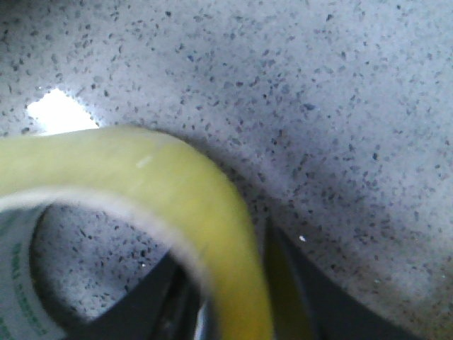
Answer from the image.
Where is the yellow tape roll at (158,176) vertically relative to where my hand is pointing, in the wrist camera image in cm? No need to be exact. -> up 4 cm
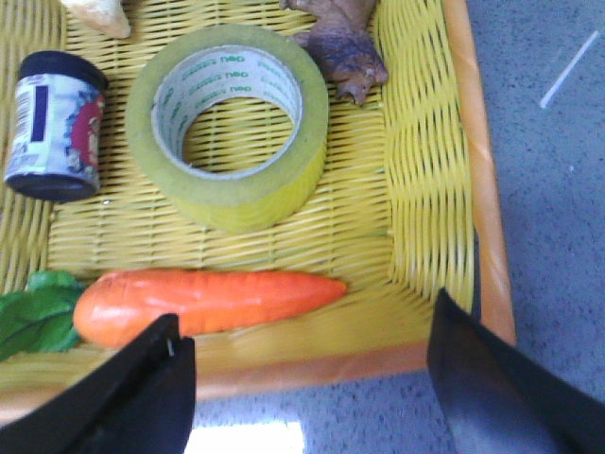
Where is the yellow tape roll at (217,63) vertically relative to where my hand is pointing, in the wrist camera image in cm? No need to be exact. -> up 6 cm
